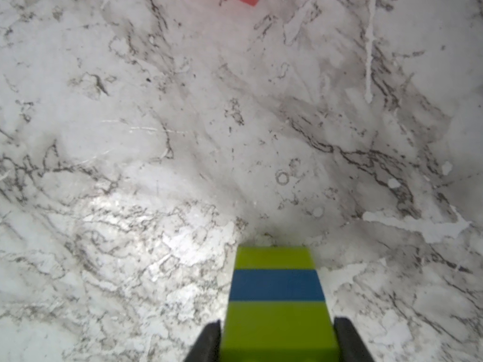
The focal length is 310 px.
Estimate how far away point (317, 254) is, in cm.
14.2
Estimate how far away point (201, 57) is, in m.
0.126
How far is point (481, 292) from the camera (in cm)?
14.8
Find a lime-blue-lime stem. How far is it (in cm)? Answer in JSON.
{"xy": [277, 285], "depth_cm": 10.6}
